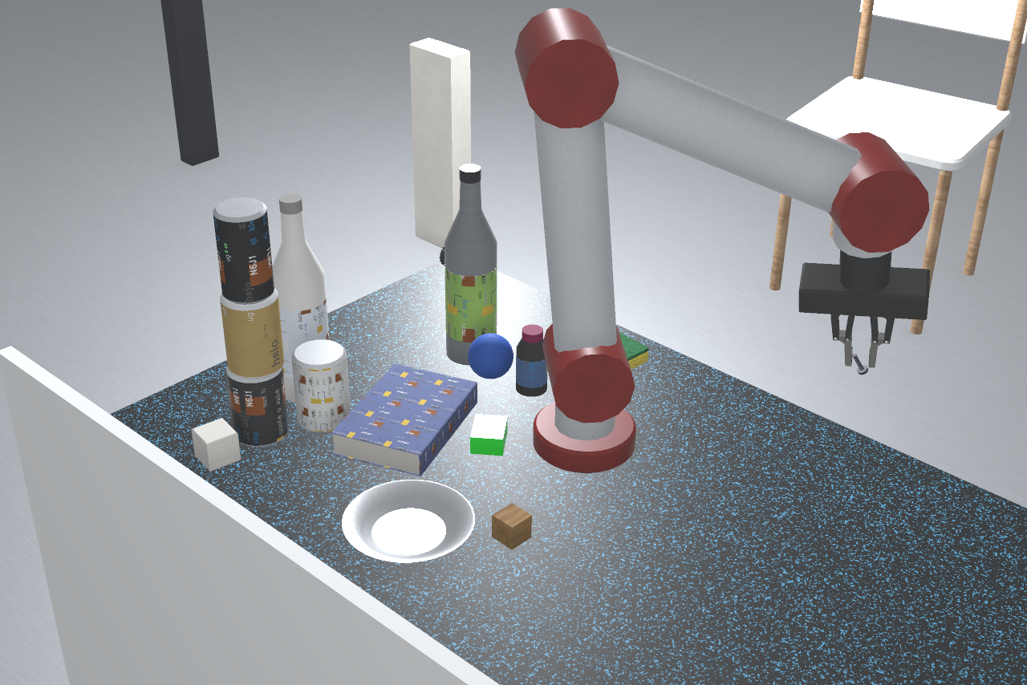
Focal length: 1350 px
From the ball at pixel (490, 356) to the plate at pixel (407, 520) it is 1 ft.
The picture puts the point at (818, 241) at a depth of 12 ft.
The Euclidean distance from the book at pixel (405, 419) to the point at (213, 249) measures 7 ft.
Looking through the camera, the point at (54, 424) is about 6 ft away.
